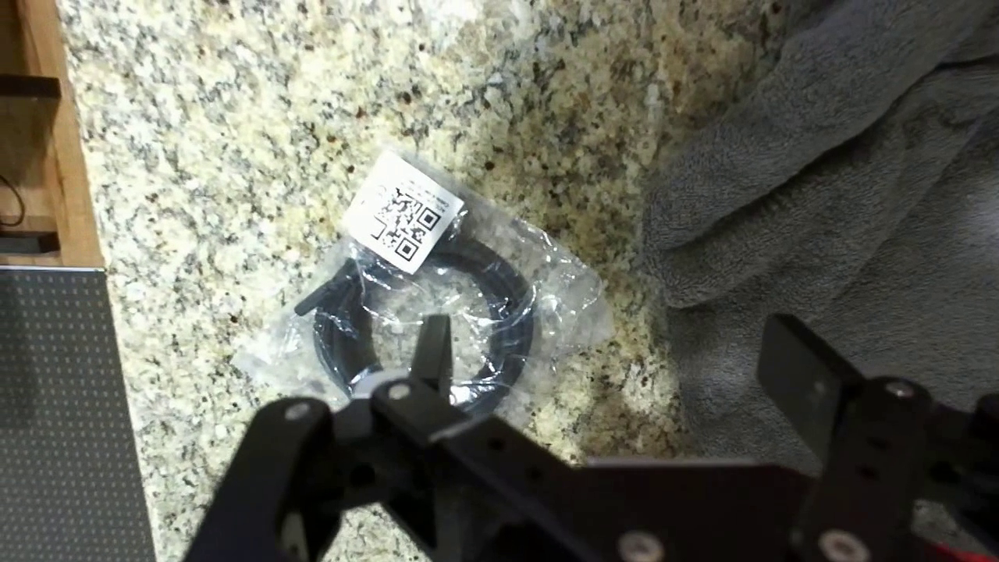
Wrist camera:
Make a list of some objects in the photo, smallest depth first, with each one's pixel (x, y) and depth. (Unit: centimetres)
gray towel: [854, 193], 29.1 cm
clear plastic bag: [517, 301], 33.0 cm
coiled black cable: [343, 342], 34.0 cm

